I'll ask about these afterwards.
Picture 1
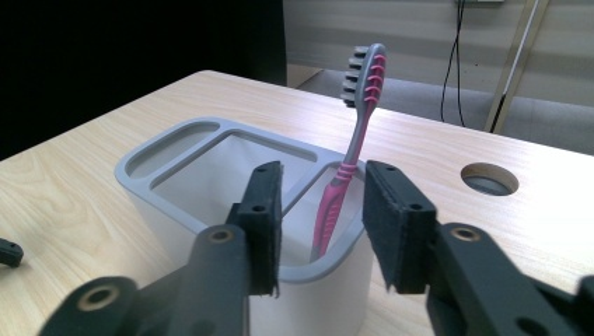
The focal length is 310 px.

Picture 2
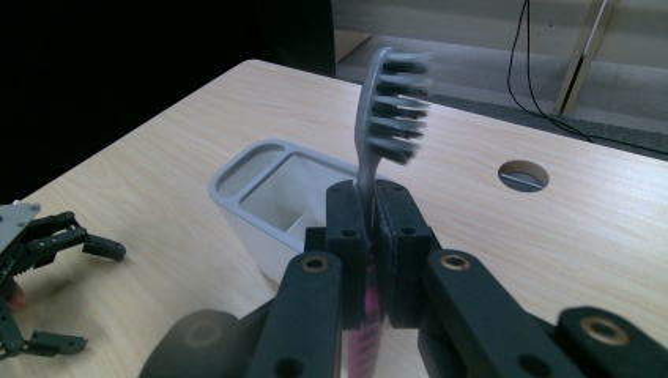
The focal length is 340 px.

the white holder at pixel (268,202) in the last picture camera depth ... 11.6 inches
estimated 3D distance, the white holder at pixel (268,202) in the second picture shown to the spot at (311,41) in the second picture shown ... 52.8 inches
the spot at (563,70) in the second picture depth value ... 51.2 inches
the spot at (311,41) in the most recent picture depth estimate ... 57.8 inches
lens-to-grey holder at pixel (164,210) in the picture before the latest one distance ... 5.8 inches
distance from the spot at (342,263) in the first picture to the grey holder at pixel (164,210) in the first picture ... 3.5 inches
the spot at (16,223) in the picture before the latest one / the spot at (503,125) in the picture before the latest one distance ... 68.7 inches
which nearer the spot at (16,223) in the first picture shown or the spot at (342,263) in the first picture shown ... the spot at (342,263) in the first picture shown
